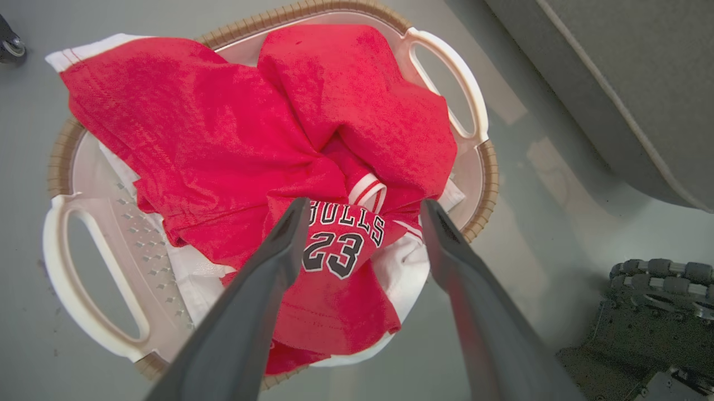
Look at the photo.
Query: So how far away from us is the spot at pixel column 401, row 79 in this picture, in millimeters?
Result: About 213 millimeters.
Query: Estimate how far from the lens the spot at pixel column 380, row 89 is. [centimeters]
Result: About 19.4 centimeters.
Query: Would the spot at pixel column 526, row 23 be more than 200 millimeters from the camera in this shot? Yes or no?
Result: Yes.
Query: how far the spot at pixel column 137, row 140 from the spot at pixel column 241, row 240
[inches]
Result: About 4.1 inches.
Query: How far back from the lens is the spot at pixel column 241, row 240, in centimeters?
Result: About 21.3 centimeters.
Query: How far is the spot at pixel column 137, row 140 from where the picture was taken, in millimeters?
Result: About 188 millimeters.
